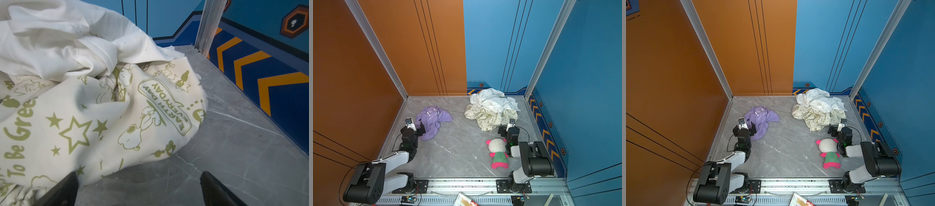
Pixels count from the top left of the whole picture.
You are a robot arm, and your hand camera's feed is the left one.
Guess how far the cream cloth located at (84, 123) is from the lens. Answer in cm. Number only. 9.7
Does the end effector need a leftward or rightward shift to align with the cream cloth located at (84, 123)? left
